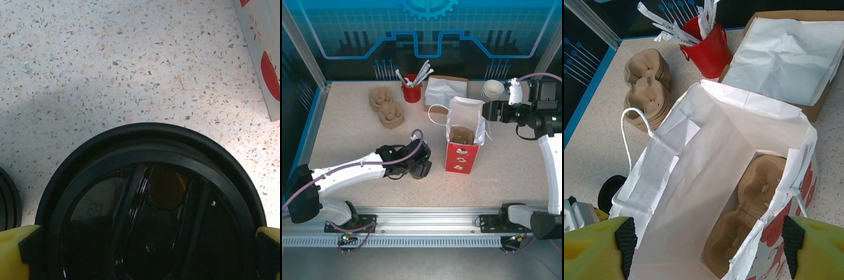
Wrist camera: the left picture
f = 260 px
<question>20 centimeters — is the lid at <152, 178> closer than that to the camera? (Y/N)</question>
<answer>Y</answer>
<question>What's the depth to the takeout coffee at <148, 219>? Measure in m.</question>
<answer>0.087 meters</answer>
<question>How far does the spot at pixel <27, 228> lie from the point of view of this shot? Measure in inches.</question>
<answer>3.4 inches</answer>
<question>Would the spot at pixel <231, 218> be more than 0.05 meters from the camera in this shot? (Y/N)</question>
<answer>Y</answer>
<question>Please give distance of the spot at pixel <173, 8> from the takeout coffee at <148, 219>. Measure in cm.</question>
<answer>19.1 centimeters</answer>
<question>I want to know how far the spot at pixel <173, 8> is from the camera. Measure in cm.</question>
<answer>21.7 centimeters</answer>
